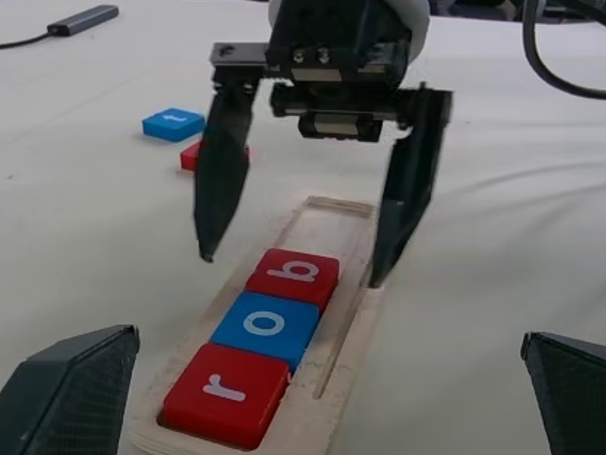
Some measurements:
Operator: How wide is the red block at <225, 397>, for grasping purposes? In m, please. Roughly is fine. Just the number.
Robot: 0.03
Operator: So how far away from us is the red block at <225, 397> in this picture? In m, please. Roughly is fine. Just the number.
Robot: 0.19
